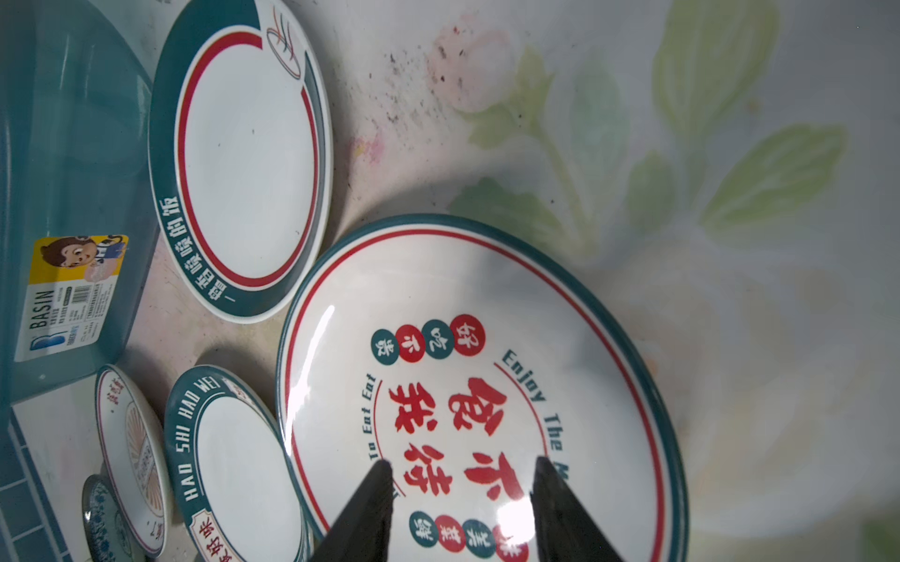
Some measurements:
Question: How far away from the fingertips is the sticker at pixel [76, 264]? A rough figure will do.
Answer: 34 cm

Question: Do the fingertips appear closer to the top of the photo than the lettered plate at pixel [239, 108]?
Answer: no

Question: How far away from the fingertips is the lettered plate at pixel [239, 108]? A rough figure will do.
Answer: 24 cm

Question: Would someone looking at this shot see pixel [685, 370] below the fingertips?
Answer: no

